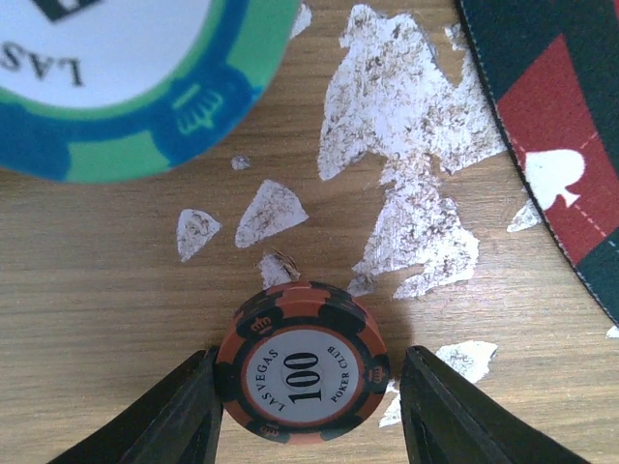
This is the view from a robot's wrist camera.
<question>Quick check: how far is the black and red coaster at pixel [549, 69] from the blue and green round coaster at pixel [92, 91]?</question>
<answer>about 8.1 cm</answer>
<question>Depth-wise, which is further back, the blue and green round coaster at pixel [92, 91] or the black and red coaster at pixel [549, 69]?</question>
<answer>the black and red coaster</answer>
